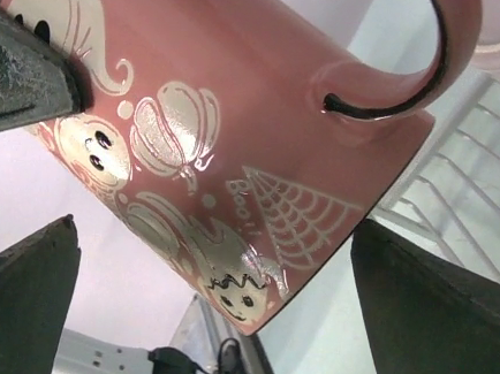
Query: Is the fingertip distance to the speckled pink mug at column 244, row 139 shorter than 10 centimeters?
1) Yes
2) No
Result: 1
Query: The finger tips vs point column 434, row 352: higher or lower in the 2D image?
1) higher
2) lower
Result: 1
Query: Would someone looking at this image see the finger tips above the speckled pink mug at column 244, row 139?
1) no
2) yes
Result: 1
